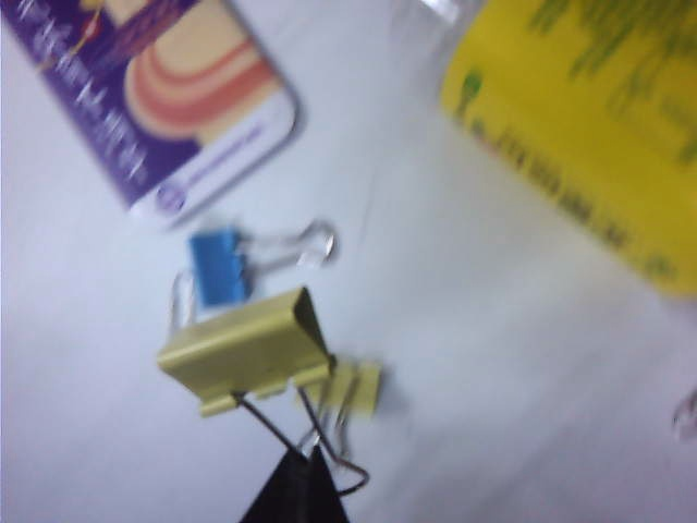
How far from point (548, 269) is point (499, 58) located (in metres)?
0.07

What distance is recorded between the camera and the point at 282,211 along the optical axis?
173mm

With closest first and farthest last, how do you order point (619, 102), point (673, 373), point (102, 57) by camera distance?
point (619, 102) < point (673, 373) < point (102, 57)

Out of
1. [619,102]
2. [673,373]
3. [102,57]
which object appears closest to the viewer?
[619,102]

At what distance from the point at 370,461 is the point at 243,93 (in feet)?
0.43

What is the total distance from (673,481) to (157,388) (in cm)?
17.2

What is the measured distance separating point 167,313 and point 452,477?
112mm

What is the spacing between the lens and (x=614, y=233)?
5.11 inches

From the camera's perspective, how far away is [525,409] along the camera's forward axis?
0.16m

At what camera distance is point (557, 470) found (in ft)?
0.52

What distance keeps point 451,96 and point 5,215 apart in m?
0.17

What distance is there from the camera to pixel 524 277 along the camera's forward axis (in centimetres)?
16.2

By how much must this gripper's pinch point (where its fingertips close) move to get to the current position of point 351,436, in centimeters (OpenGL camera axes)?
(0.8, -2.2, -7.1)

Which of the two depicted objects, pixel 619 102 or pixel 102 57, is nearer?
pixel 619 102

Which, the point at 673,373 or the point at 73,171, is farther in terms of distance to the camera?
the point at 73,171

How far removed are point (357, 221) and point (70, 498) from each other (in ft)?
0.47

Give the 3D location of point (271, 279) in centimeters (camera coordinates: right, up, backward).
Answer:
(-2.9, -0.7, -17.2)

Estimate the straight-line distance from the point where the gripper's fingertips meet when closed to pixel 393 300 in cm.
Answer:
7.8

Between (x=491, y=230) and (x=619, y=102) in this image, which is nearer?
(x=619, y=102)

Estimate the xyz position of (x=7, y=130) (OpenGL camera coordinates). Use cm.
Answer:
(-13.2, 4.9, -18.7)

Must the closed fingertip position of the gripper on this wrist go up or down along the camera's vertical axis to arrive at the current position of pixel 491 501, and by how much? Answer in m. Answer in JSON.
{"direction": "down", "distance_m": 0.041}

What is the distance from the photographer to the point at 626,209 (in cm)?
11.7

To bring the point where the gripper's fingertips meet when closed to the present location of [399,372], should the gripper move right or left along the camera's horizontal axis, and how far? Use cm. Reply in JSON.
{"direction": "right", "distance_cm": 2.4}

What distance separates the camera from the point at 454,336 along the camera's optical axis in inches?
6.44

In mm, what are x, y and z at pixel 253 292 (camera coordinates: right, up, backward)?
(-35, -11, -173)

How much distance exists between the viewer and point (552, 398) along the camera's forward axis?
159mm

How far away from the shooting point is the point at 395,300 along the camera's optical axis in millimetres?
167
